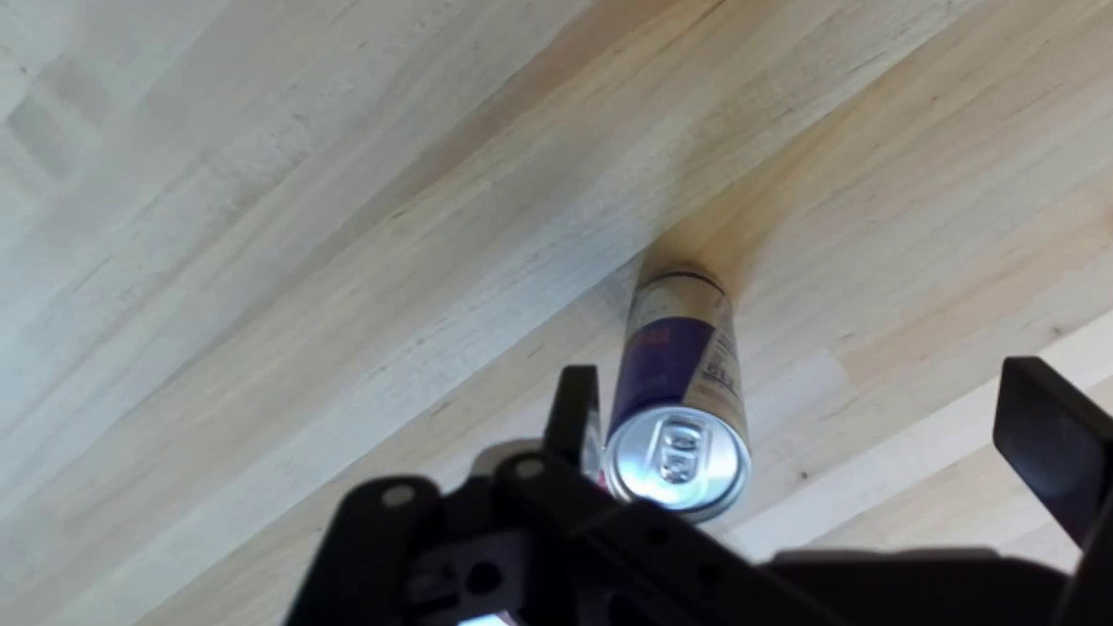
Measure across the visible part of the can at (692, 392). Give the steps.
Physical size ≈ 4.8 cm
Edge pixels: (615, 394), (742, 391)
Apparent size = √((742 - 615)² + (394 - 391)²) = 127 px
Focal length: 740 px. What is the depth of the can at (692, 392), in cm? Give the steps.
Depth = focal length · physical size / apparent size = 740 · 4.8 / 127 = 28.0 cm
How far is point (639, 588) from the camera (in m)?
0.09
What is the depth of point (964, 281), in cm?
37.1
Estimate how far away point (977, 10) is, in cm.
32.1
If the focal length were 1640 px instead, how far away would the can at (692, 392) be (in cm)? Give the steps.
Depth = focal length · physical size / apparent size = 1640 · 4.8 / 127 = 62.0 cm
